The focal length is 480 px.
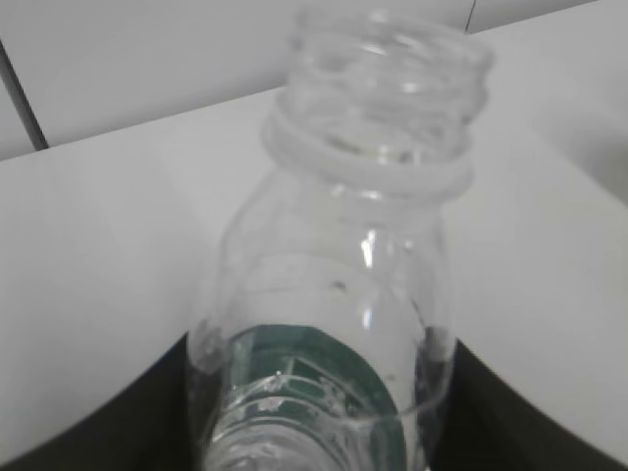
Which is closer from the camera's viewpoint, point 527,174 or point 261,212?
point 261,212

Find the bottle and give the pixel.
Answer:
(352, 286)

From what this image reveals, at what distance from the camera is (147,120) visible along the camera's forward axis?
1.232 ft

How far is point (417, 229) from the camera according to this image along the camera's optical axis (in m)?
0.316

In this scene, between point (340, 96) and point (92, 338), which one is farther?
point (340, 96)

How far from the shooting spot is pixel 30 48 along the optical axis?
29.5cm

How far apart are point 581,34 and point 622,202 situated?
26.2cm

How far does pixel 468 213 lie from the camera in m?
0.331

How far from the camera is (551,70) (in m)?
0.469

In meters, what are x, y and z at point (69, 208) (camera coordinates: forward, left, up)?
(0.309, 0.156, 0.007)

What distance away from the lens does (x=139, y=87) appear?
0.352 metres

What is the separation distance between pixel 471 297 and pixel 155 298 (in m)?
0.181

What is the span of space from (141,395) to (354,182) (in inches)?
10.55

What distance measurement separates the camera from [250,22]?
0.360m

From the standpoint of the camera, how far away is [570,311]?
0.283 metres

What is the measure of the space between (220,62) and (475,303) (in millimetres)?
252

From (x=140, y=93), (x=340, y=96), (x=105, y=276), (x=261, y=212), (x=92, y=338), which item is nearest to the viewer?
(x=92, y=338)

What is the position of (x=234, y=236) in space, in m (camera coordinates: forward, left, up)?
(0.302, 0.050, -0.011)
